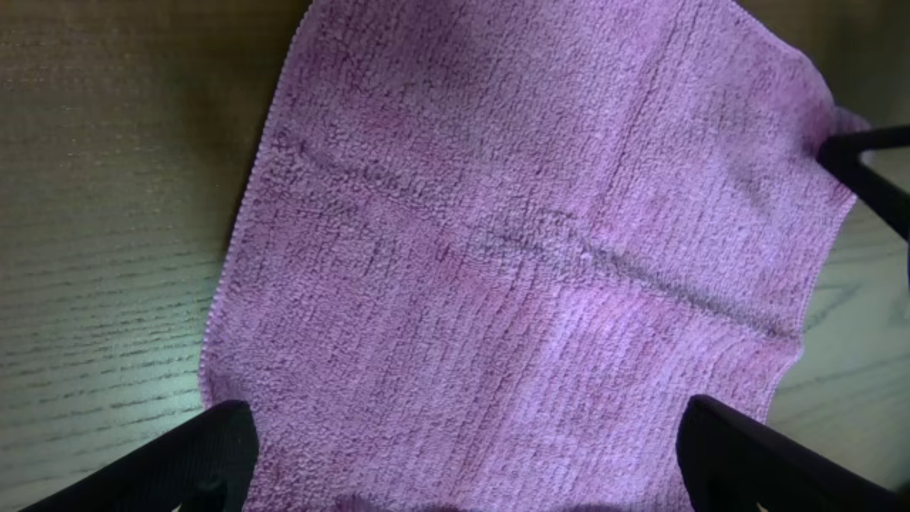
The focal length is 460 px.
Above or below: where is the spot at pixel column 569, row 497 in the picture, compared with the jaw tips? below
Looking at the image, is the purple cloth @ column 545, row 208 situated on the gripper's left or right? right
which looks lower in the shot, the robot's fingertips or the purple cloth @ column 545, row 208 the robot's fingertips
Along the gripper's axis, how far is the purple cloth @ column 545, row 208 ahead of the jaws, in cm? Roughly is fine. 12
